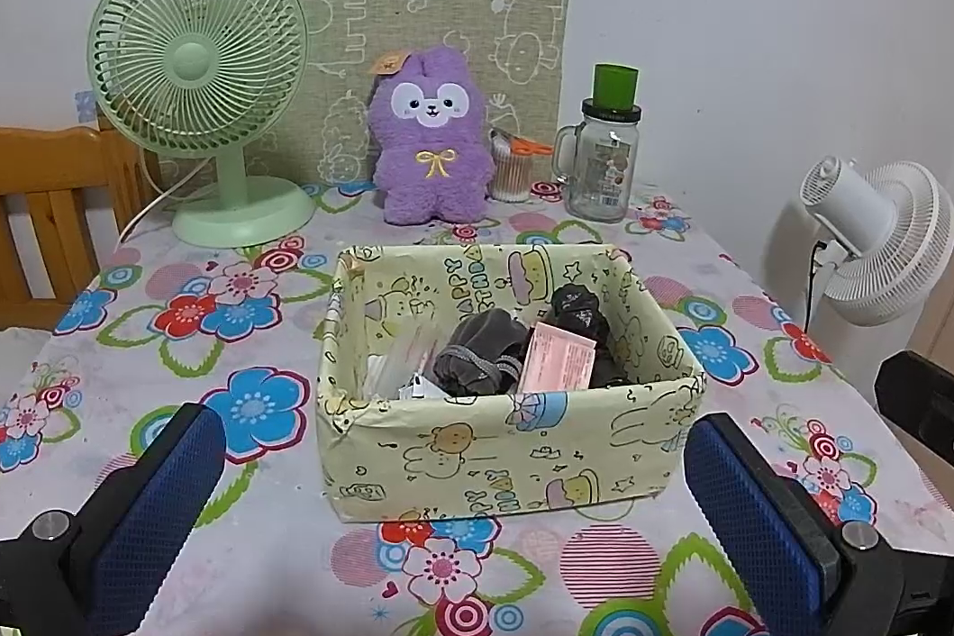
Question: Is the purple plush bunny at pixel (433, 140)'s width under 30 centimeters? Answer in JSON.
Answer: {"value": true}

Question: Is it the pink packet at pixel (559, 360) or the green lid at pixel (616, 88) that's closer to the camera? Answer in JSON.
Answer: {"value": "pink packet"}

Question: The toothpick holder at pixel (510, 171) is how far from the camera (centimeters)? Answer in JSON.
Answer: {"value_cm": 68.8}

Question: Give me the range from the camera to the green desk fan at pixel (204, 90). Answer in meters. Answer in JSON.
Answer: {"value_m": 0.454}

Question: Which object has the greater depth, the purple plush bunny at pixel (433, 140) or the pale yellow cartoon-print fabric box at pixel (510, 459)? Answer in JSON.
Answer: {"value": "purple plush bunny"}

